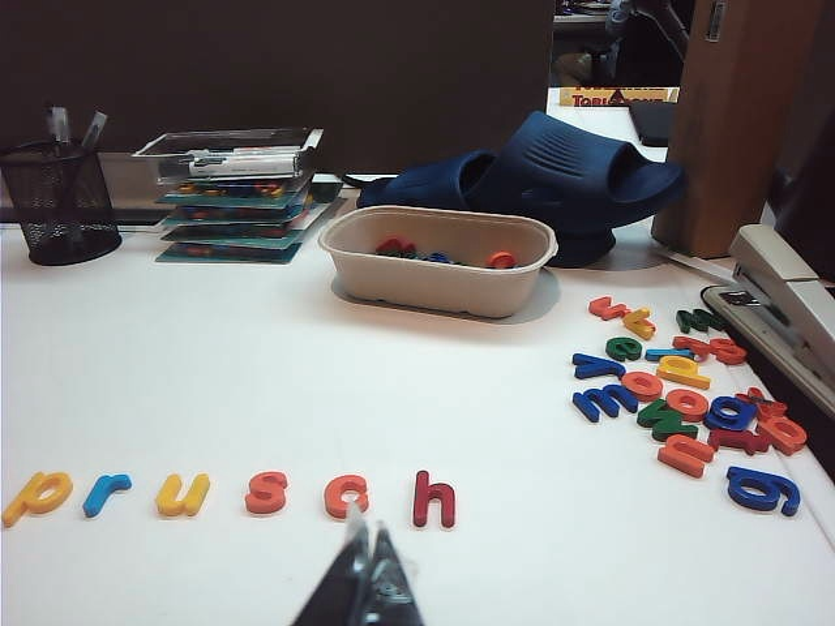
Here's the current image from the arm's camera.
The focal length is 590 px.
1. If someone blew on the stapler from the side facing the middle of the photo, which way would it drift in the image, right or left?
right
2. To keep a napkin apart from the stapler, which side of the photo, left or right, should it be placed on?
left
